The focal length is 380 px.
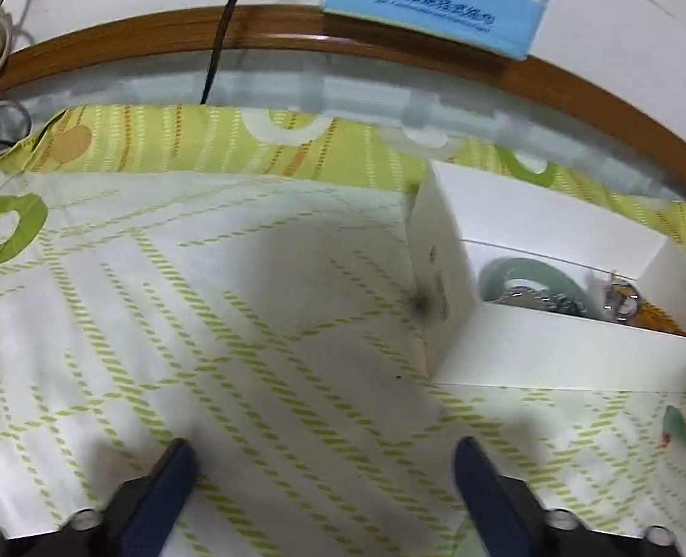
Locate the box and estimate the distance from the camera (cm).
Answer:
(560,348), 12.3 cm

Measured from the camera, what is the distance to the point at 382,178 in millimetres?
241

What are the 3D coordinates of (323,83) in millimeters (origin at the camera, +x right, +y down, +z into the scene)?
(-15, -179, 315)

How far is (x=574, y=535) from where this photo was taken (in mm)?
56

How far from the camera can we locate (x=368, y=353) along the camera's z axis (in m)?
0.146

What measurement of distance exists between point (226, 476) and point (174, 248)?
0.363 ft

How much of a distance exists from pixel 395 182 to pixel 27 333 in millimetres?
221

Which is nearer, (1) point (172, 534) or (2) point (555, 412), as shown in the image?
(1) point (172, 534)

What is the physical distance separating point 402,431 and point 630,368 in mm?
112

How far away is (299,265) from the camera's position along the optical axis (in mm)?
173

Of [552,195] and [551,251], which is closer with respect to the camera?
[552,195]

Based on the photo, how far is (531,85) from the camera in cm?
26.0

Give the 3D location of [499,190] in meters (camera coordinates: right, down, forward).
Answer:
(0.080, -0.048, 0.182)

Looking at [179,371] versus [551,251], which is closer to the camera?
[179,371]

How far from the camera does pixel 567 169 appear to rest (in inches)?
11.18

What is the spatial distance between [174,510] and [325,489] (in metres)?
0.048

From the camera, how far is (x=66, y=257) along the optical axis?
0.508 ft

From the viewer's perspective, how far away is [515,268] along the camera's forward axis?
7.58 inches

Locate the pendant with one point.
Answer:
(675, 425)
